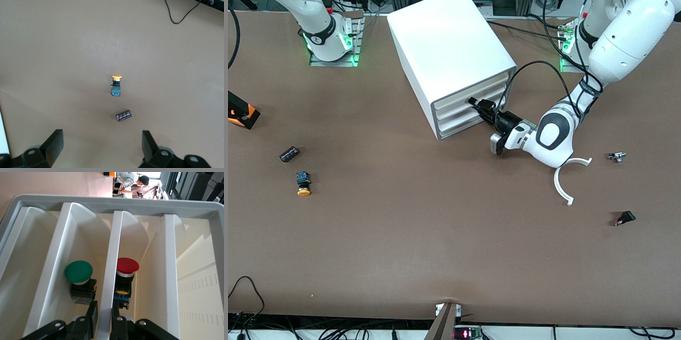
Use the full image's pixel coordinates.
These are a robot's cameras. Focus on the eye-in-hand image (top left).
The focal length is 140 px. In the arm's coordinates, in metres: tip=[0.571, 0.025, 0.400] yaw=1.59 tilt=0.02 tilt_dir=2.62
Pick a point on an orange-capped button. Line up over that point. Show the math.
Orange-capped button: pixel (115, 85)
Spot straight below the gripper: (108, 89)
Offset right in the picture ≈ 0.030 m
Offset up in the picture ≈ 0.016 m
Picture right, in the arm's axes = (cos(yaw), sin(yaw)) = (cos(1.59), sin(1.59)) = (-0.019, 1.000)
Picture up, in the arm's axes = (-sin(yaw), cos(yaw)) = (-1.000, -0.019)
Move = offset right × picture right + offset up × picture up = 0.030 × (-0.019, 1.000) + 0.016 × (-1.000, -0.019) = (-0.017, 0.030) m
Goal = tip + move = (0.571, 0.025) + (-0.017, 0.030) = (0.554, 0.055) m
Distance to move = √((-0.017)² + 0.030²) = 0.034 m
Lined up to begin with (within 0.02 m)? 0.034 ≥ 0.02, so no
